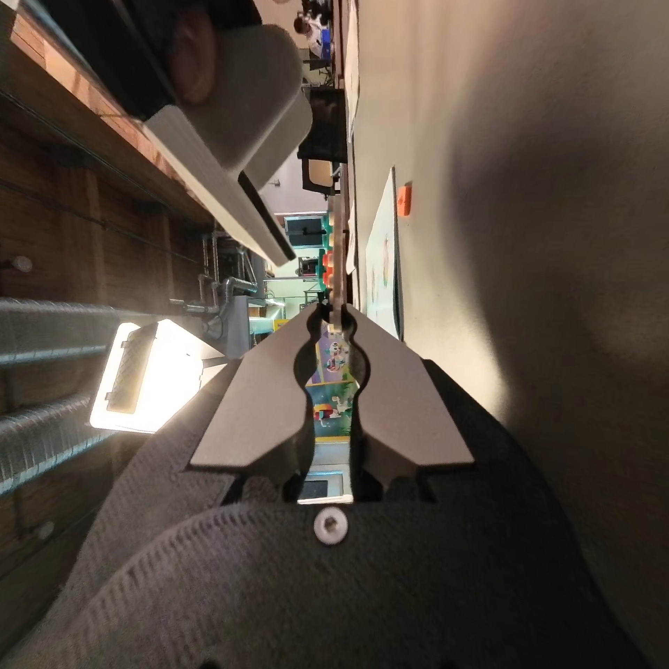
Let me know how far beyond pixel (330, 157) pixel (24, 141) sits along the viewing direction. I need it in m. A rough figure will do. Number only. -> 0.5
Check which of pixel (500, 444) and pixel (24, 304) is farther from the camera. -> pixel (24, 304)
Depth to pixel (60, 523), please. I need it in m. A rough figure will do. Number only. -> 2.5
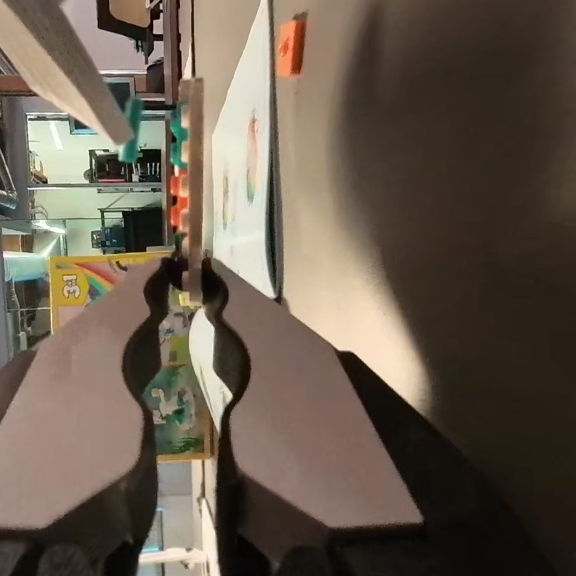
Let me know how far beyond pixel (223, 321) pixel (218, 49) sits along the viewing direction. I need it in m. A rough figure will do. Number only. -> 0.2
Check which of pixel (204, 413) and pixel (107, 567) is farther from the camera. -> pixel (204, 413)
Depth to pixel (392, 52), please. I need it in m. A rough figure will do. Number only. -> 0.1
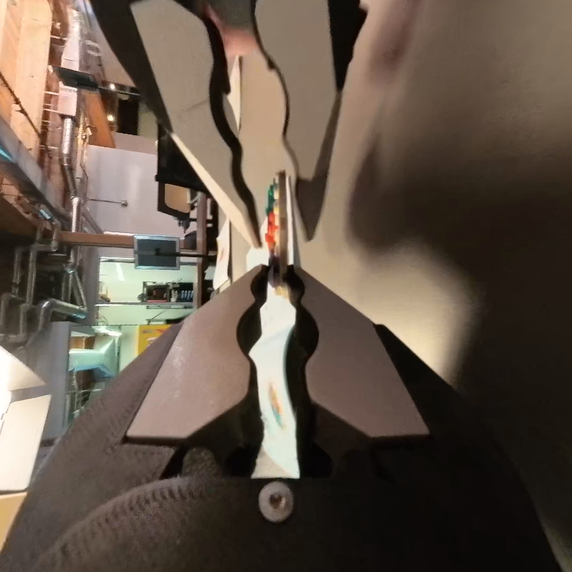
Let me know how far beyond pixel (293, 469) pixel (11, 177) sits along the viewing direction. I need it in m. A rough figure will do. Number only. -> 3.5
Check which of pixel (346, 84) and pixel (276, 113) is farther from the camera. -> pixel (276, 113)
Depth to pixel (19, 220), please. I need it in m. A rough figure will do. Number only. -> 4.0
